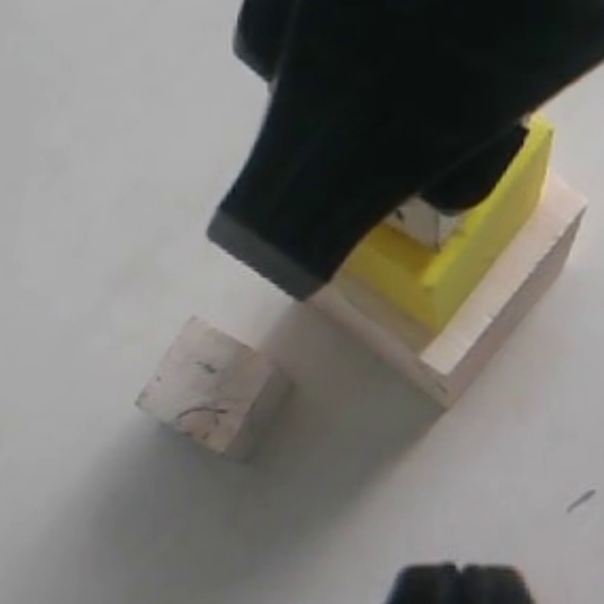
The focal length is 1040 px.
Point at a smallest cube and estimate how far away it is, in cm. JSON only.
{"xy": [215, 391], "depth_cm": 38.7}
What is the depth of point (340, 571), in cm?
41.2
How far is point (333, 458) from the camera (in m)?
0.420
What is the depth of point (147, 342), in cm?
42.9
